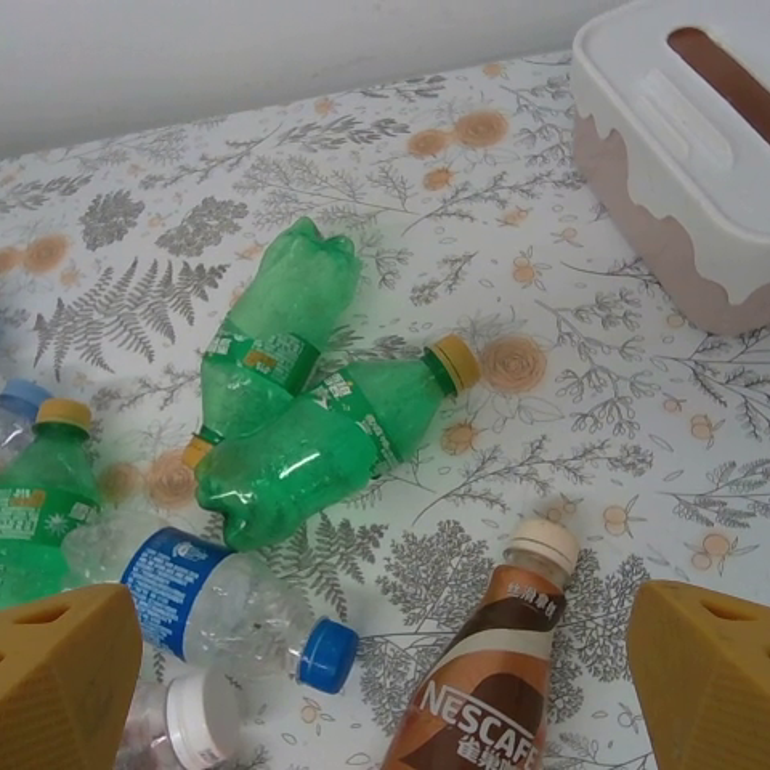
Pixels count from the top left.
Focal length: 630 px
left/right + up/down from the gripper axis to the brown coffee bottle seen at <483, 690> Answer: 4.0 centimetres right / 14.8 centimetres down
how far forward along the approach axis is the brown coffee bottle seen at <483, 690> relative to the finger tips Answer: 10.1 centimetres
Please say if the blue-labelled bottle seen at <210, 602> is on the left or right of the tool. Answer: Left
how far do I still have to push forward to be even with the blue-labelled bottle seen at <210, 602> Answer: 14.7 centimetres
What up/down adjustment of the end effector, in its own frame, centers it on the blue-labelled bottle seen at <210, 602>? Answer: 14.7 centimetres down
